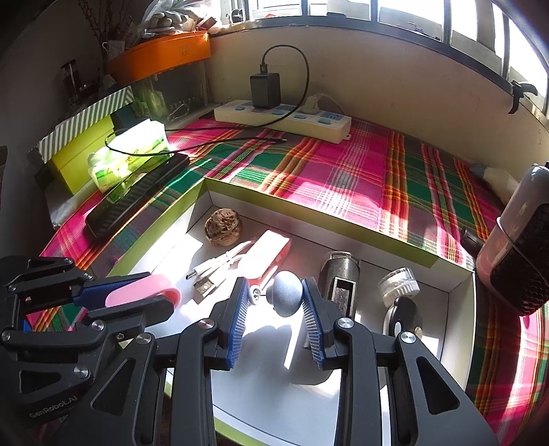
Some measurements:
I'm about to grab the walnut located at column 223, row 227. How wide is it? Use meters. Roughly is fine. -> Roughly 0.03 meters.
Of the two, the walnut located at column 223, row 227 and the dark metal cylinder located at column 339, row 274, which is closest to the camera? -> The dark metal cylinder is nearer the lens.
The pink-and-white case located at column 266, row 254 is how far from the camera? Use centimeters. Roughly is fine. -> That's 14 centimeters.
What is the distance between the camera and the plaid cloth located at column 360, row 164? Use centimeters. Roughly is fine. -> Somewhere near 25 centimeters.
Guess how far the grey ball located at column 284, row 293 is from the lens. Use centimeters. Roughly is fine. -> The camera is 11 centimeters from the grey ball located at column 284, row 293.
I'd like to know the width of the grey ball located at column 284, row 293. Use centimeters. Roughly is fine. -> It's about 2 centimeters across.
